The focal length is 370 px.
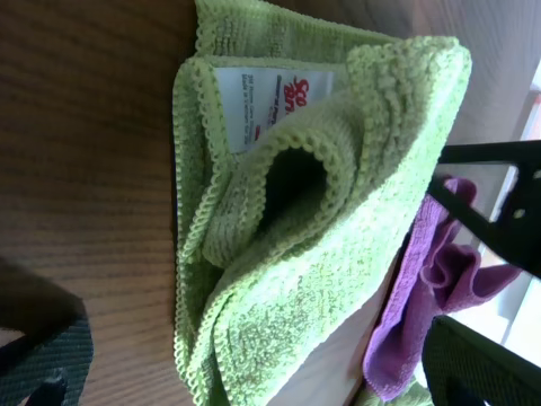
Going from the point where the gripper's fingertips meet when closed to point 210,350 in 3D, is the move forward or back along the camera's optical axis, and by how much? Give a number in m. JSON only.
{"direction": "forward", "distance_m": 0.018}

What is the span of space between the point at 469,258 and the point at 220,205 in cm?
36.7

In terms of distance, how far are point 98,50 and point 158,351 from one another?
9.4 cm

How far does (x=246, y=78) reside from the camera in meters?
0.095

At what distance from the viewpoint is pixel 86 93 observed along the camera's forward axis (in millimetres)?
77

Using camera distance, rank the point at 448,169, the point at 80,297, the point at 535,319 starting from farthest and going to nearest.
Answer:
the point at 535,319, the point at 448,169, the point at 80,297

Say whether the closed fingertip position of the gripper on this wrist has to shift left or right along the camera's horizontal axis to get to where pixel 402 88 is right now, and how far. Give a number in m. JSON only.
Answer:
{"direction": "right", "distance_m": 0.038}

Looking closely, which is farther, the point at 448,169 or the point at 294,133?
the point at 448,169

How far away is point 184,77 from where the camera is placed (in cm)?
9.0

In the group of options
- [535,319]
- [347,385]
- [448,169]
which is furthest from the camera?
[535,319]

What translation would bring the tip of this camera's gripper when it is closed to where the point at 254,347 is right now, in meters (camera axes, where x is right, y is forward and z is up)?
(0.000, 0.021, -0.012)

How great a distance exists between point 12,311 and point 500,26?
45.1 cm

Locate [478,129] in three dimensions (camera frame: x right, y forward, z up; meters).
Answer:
(0.247, 0.446, 0.088)

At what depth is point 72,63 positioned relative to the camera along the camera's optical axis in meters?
0.073

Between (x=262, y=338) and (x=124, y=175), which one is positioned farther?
(x=262, y=338)

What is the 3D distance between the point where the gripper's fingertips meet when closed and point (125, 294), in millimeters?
38

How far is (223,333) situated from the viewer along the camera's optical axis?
0.350 feet

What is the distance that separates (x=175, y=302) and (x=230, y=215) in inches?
1.71

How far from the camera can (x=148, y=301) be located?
0.111 metres

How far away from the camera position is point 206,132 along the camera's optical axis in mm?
93

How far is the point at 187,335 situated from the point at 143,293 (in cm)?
2.2

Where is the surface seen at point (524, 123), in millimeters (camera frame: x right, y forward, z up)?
(626, 928, 196)

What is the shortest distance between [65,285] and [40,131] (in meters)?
0.038

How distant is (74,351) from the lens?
87mm

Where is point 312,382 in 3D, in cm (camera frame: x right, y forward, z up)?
(3.0, 26.3, -12.9)

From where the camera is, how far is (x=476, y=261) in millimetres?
378

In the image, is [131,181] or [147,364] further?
[147,364]
